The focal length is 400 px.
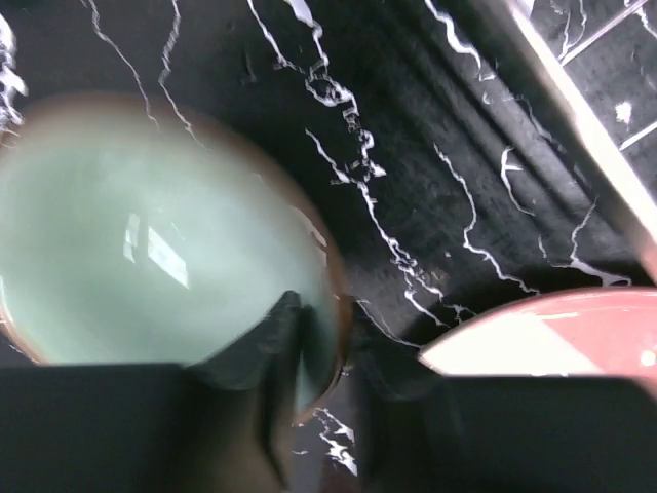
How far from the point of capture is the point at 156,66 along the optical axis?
15.6 cm

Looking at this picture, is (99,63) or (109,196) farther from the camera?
(99,63)

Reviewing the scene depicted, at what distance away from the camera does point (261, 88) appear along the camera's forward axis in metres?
0.151

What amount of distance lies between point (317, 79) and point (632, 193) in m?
0.120

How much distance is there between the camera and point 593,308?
0.491 ft

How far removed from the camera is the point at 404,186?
156 millimetres

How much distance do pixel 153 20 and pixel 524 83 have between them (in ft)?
0.447

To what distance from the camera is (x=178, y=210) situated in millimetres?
141

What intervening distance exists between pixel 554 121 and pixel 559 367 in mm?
100

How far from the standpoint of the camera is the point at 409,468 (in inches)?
2.23

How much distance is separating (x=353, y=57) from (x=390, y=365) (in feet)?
0.359

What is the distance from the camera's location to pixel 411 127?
147 mm

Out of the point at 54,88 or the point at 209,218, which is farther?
the point at 54,88

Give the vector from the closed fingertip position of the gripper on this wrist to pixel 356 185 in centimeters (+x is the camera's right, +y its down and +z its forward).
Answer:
(1.3, -4.5, 1.0)

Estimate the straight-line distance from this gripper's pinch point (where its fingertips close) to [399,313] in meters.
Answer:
0.045

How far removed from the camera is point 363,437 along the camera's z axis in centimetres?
8.7

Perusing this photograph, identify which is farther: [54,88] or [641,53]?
[54,88]

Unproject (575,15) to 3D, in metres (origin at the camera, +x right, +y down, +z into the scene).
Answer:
(0.077, -0.073, 0.124)

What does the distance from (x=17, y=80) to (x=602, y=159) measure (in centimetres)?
23.4

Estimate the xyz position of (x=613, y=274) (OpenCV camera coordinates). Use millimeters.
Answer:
(110, 9, 153)

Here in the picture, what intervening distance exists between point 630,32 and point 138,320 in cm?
19.2

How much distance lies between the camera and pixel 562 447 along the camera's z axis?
0.099 feet

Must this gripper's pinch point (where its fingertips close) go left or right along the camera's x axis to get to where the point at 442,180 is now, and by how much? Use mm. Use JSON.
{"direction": "right", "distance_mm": 45}

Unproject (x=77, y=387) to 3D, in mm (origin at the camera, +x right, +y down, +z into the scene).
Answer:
(-21, 11, 32)

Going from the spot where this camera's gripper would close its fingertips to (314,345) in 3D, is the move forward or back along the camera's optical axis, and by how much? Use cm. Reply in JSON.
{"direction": "back", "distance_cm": 1.8}
